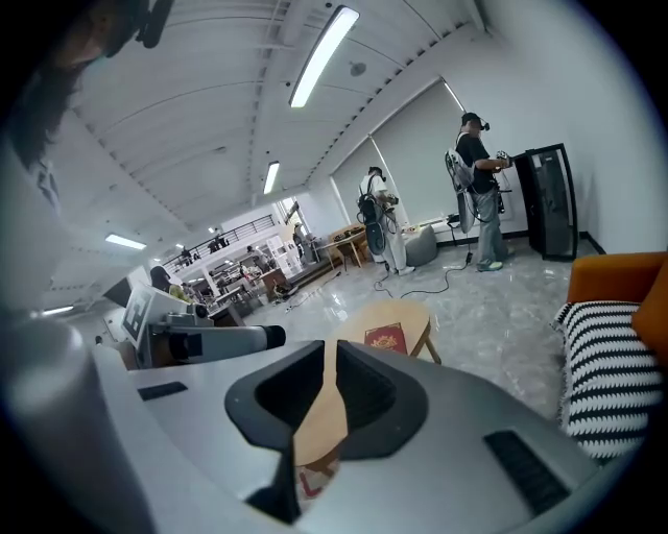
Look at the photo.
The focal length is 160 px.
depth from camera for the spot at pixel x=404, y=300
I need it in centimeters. 84.3 cm.
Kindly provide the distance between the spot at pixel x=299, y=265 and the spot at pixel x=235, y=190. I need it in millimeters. 2737 mm or so.
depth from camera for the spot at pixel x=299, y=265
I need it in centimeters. The camera is 485.1 cm from the spot at pixel x=299, y=265.
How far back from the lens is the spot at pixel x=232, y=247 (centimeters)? Estimated at 424.8 cm.
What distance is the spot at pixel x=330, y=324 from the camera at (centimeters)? The depth is 184.2 cm.
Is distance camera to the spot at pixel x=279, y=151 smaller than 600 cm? yep
